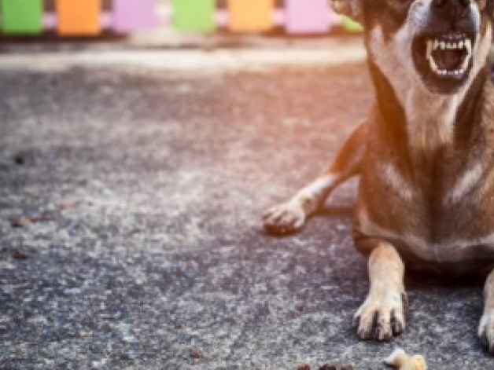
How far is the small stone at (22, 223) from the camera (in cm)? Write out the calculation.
Edge pixels: (11, 224), (31, 220)
True size ≈ 8.2 cm
Size in the image = √((31 - 11)² + (224 - 220)²) = 20 px
Focal length ≈ 1130 px
Depth = focal length × true size / size in the image = 1130 × 8.2 / 20 = 463.3 cm
